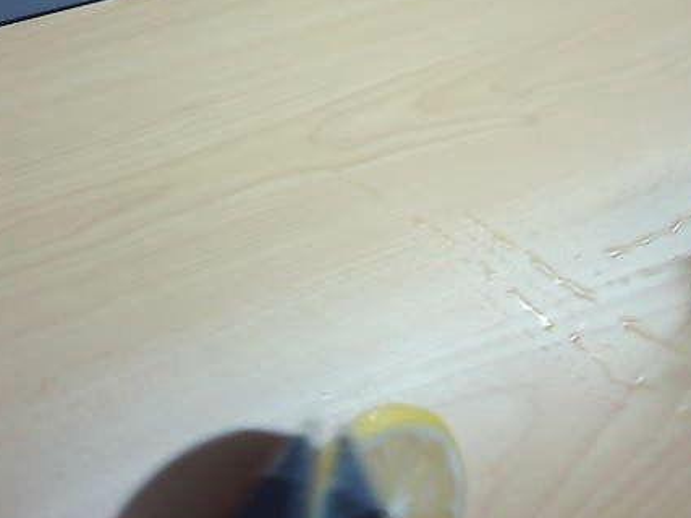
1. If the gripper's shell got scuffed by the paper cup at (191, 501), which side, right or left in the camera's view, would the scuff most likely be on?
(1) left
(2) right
(1) left
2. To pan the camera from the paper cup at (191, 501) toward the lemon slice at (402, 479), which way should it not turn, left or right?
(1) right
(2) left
(2) left
